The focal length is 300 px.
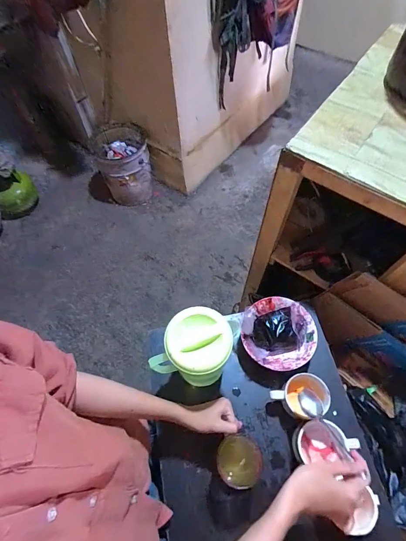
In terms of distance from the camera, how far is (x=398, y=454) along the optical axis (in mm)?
605

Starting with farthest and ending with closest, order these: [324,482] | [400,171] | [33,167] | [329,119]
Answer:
[33,167], [329,119], [400,171], [324,482]

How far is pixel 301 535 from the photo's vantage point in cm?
55.3

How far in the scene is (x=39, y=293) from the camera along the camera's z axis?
158.5 cm

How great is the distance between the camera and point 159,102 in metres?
1.537

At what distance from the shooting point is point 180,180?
1744mm

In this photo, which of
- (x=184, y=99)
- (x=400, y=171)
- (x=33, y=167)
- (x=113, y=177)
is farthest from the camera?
(x=33, y=167)

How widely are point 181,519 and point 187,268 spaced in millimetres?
1153

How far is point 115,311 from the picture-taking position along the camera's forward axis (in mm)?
1513

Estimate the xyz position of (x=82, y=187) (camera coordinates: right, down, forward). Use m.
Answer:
(-0.764, -0.529, 1.922)

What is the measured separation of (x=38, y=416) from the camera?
0.292 metres

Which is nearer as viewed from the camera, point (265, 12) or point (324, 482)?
point (324, 482)

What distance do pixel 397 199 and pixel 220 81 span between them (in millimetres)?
1260

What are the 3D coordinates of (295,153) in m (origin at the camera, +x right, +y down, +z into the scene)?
(0.164, -0.207, 0.534)

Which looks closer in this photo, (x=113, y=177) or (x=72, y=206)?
(x=113, y=177)

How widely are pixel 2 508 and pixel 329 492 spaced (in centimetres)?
37.0

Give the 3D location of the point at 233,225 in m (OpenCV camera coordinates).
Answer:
(0.170, -0.247, 1.669)

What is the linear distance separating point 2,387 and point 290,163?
0.537 m

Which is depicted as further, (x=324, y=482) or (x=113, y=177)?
(x=113, y=177)

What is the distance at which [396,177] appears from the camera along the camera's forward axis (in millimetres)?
498

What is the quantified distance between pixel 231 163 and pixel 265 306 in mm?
1424

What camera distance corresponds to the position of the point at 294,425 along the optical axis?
0.593 meters

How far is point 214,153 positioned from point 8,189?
3.970 feet
